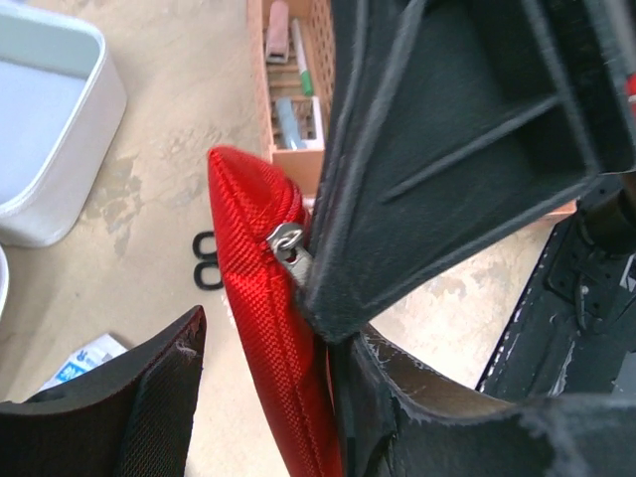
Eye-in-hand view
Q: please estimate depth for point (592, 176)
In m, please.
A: 0.107m.
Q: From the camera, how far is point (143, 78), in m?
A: 0.508m.
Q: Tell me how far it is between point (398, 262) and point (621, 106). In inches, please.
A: 2.4in.
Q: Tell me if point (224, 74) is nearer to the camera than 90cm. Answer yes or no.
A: Yes.
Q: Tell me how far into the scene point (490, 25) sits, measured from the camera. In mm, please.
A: 105mm.
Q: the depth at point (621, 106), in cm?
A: 9.8cm.
